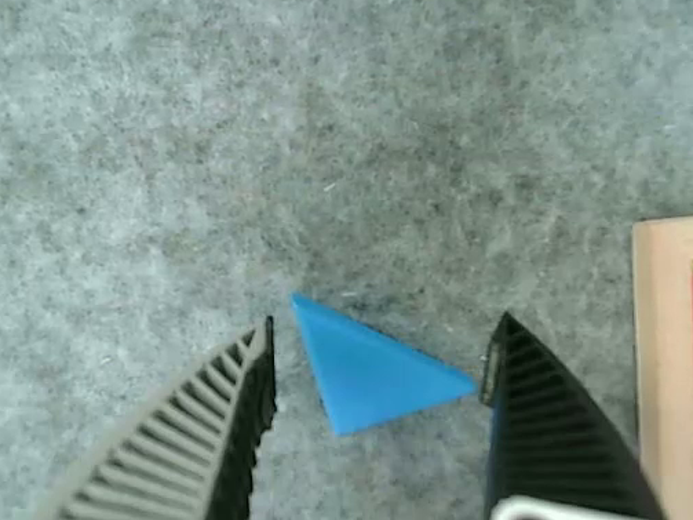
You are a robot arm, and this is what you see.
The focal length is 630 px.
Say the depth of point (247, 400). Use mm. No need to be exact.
Approx. 104mm.
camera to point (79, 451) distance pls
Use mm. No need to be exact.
Approx. 140mm.
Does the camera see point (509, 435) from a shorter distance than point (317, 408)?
Yep.
